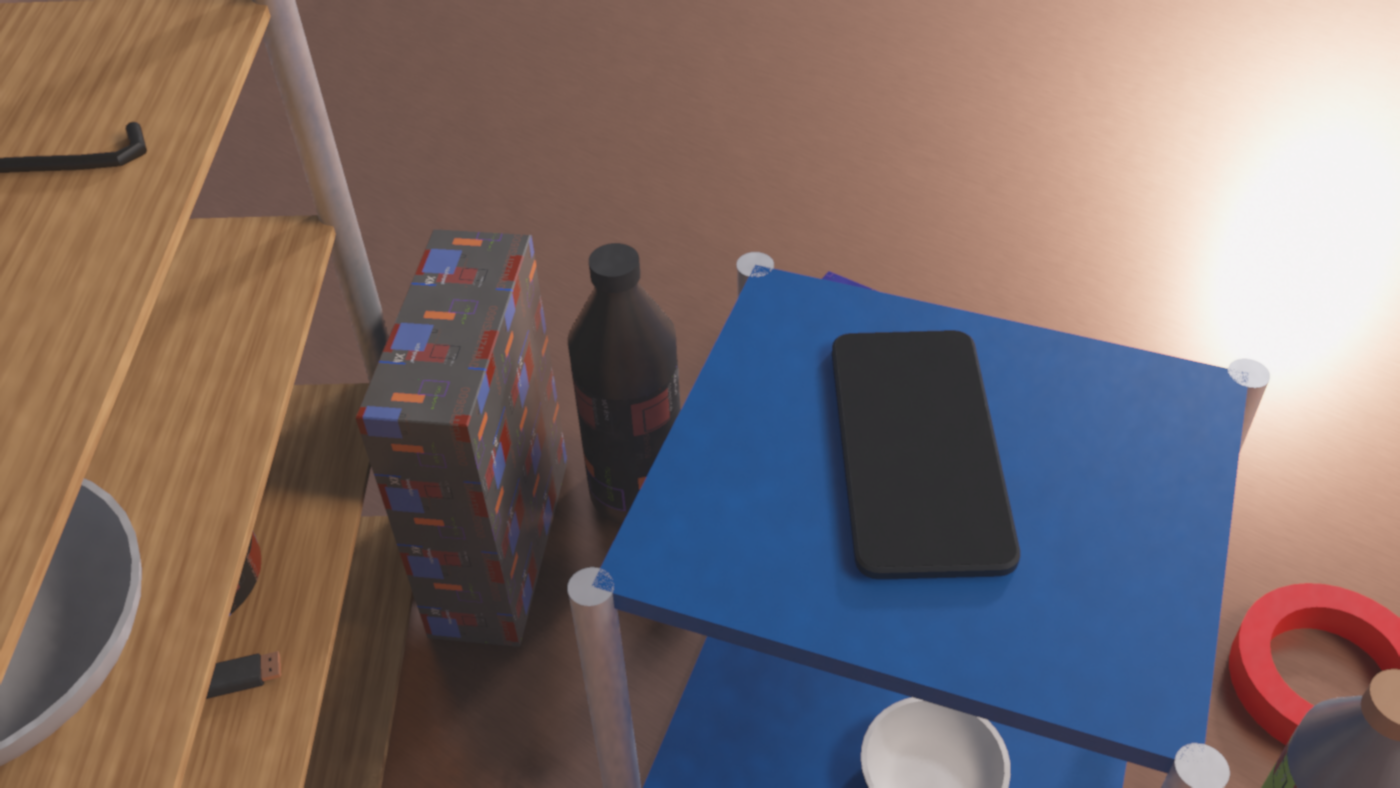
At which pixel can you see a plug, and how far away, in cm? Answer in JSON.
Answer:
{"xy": [243, 673], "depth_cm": 66.0}

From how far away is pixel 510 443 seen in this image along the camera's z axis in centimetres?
77.6

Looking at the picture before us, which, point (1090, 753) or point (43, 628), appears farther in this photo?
point (1090, 753)

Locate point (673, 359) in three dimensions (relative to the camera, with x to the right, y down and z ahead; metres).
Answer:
(-0.016, -0.021, 0.817)

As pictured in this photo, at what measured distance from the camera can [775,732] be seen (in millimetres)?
778

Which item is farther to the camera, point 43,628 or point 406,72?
point 406,72

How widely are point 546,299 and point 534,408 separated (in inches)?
9.77

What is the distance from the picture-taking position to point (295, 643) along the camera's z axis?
68.2cm

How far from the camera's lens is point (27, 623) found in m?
0.533

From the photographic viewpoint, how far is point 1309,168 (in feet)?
3.767

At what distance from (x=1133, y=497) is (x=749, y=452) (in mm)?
177

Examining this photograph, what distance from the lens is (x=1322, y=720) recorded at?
638 mm

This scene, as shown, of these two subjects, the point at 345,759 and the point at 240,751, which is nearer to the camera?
the point at 240,751

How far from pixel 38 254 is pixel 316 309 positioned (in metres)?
0.573

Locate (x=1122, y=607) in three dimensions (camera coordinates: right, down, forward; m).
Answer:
(0.180, 0.091, 0.559)

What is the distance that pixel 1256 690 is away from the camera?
0.776 m

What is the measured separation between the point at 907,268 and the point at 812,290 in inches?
15.41

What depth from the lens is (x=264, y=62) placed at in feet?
4.314
